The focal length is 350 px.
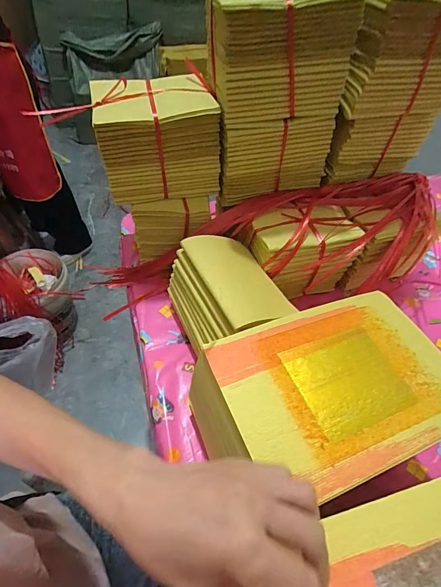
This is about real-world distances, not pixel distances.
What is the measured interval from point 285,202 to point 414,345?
0.899 feet

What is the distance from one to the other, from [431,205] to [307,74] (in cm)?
30.7

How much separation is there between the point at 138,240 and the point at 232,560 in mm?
456

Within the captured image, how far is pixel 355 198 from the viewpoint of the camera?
21.97 inches

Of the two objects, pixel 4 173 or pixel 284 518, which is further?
pixel 4 173

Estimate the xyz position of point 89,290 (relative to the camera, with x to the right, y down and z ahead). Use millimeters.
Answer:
(-561, -14, 1491)

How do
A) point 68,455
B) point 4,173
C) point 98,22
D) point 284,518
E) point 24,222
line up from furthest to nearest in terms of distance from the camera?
point 98,22 > point 24,222 > point 4,173 > point 68,455 > point 284,518

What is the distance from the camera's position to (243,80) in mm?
413

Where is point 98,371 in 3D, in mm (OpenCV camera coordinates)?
(-452, 287, 1301)

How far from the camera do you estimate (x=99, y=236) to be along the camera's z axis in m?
1.744

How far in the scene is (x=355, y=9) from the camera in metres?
0.391

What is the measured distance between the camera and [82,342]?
1.359 metres

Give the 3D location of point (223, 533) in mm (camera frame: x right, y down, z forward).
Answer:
(1, 130, 195)

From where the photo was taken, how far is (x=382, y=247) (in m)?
0.552

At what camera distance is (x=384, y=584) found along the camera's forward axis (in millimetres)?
255

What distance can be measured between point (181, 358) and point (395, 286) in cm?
40.1

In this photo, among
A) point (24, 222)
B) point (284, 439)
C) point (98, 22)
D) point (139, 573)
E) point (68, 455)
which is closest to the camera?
point (68, 455)

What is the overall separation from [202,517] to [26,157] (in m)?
1.476

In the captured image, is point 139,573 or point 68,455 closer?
point 68,455

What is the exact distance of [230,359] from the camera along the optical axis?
1.115ft

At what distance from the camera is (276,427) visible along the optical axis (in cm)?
30.4

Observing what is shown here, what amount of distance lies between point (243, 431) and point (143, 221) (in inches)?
13.81

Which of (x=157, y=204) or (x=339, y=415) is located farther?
(x=157, y=204)
